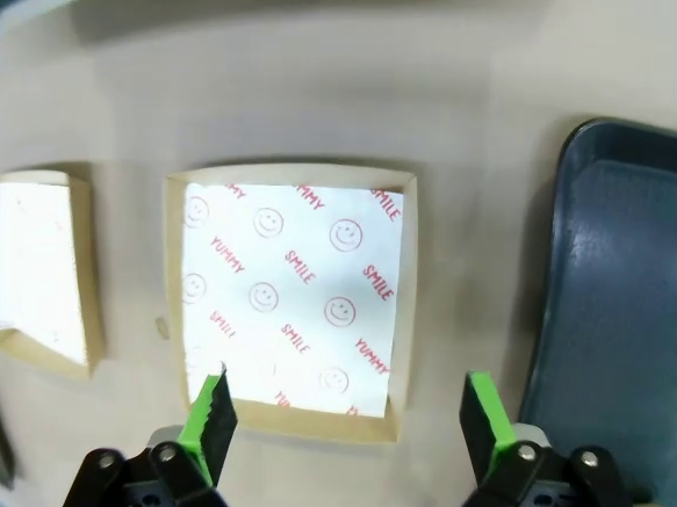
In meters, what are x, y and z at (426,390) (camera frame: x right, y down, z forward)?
(0.052, 0.080, 0.236)

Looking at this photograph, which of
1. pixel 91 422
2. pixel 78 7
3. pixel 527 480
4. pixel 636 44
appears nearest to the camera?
pixel 527 480

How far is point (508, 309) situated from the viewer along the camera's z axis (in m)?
0.217

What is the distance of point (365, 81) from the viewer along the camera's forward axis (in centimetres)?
21.1

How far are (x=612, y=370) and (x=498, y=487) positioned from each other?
0.184m

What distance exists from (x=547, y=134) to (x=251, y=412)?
0.237 m

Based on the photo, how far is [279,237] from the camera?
0.767ft

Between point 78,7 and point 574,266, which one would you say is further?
point 78,7

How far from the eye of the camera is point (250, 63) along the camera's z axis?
0.219 m

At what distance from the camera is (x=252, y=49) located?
21.8 centimetres

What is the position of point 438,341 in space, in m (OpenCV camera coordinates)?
(0.056, 0.049, 0.228)

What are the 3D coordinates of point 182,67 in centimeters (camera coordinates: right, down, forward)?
(-9.4, -11.3, 22.7)

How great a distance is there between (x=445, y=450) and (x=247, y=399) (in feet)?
0.429

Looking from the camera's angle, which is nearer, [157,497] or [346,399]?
[157,497]

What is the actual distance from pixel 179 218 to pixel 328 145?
0.091 metres

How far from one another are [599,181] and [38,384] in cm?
45.7

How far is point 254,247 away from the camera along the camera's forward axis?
0.237 meters

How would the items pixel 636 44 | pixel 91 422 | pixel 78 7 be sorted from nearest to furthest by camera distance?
pixel 636 44, pixel 78 7, pixel 91 422

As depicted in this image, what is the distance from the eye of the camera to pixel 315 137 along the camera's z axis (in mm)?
221

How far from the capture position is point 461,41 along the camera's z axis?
0.646 feet

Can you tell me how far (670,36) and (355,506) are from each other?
37.2cm

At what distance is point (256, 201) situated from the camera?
23.1cm
